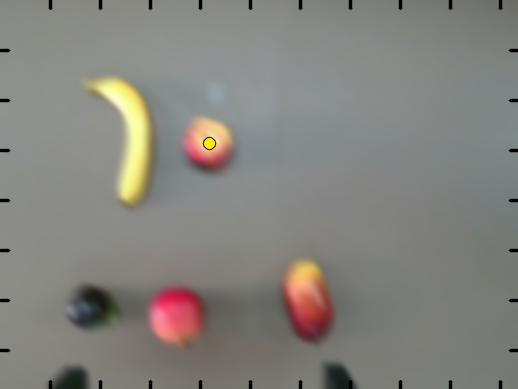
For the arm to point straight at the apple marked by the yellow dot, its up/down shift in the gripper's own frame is 0.138 metres up.
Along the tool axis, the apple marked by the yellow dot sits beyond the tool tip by 0.400 metres.
